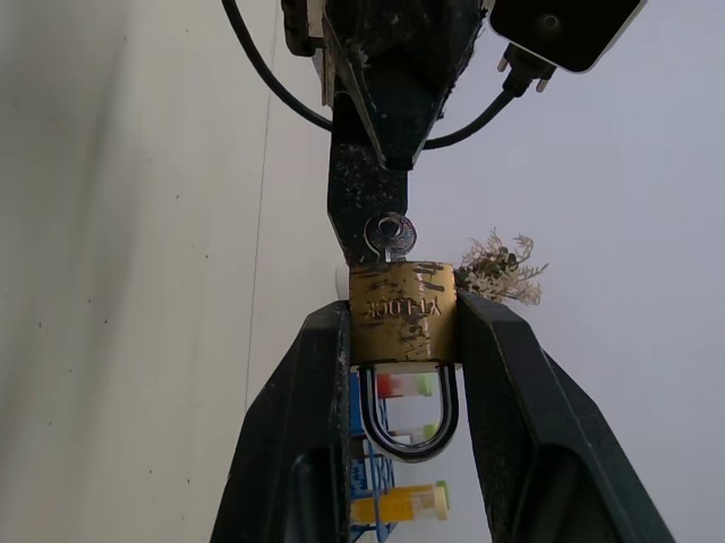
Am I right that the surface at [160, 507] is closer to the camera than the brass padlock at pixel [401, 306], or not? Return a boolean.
False

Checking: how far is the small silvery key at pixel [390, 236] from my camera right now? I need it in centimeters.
10.9 centimeters

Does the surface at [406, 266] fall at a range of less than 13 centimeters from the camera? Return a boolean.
True

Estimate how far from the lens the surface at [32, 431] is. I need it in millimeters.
166 millimeters

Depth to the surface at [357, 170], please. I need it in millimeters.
124 millimeters

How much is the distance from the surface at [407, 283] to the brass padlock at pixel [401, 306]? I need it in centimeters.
0.5 centimeters

